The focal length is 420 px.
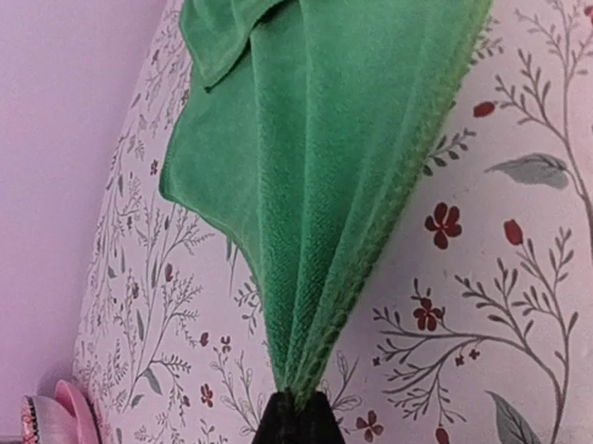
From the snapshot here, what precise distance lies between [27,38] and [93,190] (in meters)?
0.212

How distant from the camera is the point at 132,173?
1.359 ft

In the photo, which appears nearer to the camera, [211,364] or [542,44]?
[542,44]

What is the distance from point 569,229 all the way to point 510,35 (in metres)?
0.079

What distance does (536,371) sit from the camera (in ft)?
0.394

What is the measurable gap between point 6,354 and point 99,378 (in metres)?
0.196

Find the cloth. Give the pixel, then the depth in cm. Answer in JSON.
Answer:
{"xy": [326, 94], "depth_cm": 19.5}

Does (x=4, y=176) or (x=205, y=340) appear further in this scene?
(x=4, y=176)

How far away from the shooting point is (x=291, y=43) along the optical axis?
0.226 meters

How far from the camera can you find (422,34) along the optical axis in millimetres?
165

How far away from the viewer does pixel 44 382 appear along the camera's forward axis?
54.4 centimetres

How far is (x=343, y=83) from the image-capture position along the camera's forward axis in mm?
191

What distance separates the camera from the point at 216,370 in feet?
0.844

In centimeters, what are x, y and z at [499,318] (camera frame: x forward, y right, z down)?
(13.4, 7.2, 3.5)

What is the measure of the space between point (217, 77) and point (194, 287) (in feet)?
0.499

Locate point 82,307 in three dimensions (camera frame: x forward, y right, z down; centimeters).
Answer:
(51.6, -29.5, 12.2)

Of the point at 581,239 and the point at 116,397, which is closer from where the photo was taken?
the point at 581,239

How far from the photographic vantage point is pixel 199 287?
0.928 ft
